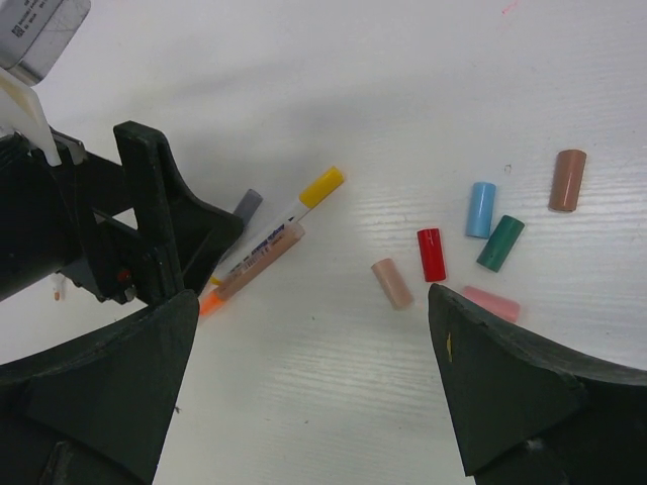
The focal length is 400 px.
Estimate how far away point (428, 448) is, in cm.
23.2
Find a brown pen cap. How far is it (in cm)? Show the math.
Pixel: (569, 167)
Endpoints: (561, 210), (573, 150)
Size in pixels = √((573 − 561)² + (210 − 150)²) = 61 px
Physical size ≈ 3.1 cm
Depth = focal length × physical size ÷ size in pixels = 400 × 3.1 ÷ 61 = 20.3 cm
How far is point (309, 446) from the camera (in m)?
0.262
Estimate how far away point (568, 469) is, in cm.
6.8
